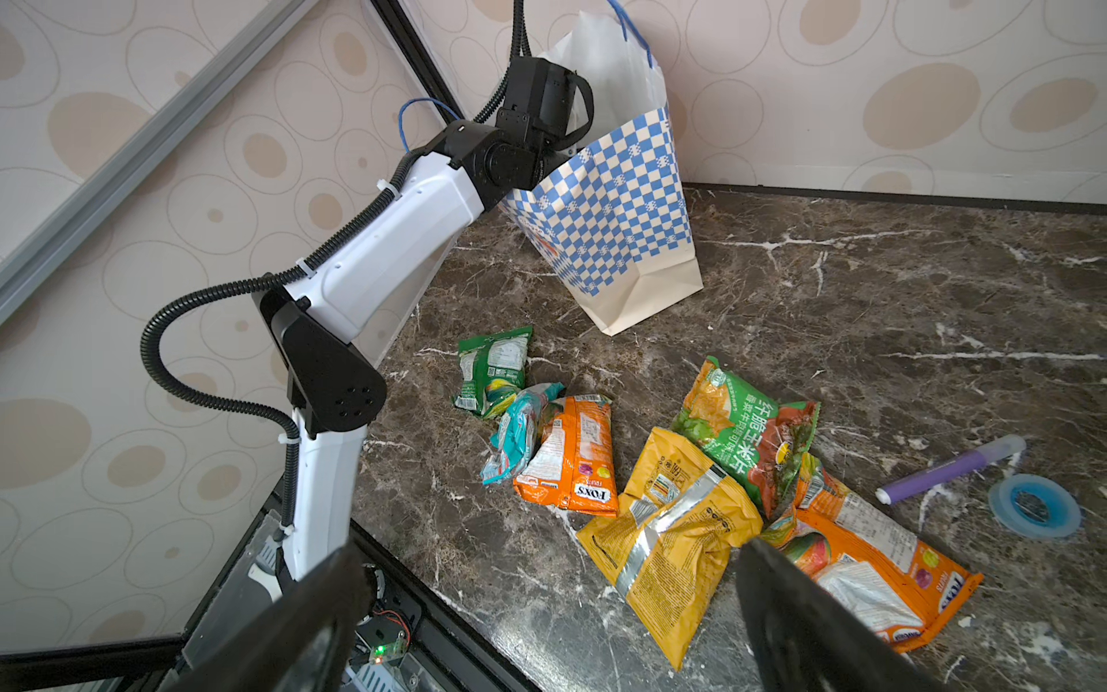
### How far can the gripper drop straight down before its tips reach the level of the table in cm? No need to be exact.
41 centimeters

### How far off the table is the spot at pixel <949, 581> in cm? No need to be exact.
3 centimeters

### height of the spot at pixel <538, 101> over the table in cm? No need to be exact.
31 centimeters

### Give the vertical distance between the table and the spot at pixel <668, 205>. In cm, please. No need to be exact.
17 centimeters

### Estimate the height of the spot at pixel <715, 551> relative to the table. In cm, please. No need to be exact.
5 centimeters

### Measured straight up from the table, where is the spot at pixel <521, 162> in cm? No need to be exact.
30 centimeters

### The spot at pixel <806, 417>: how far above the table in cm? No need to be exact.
3 centimeters

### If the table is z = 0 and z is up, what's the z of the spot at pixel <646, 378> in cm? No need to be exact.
0 centimeters

